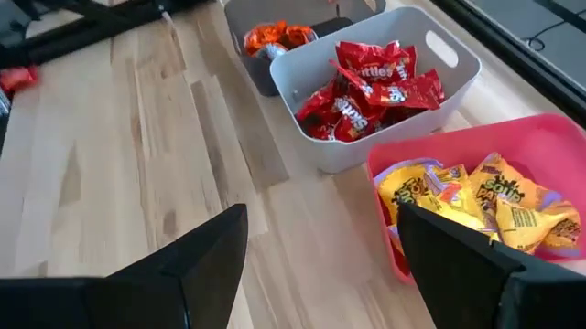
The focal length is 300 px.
For the jaws to reach the bins at <393, 250>, they need to travel 71 mm to the right, 104 mm down and 118 mm forward.
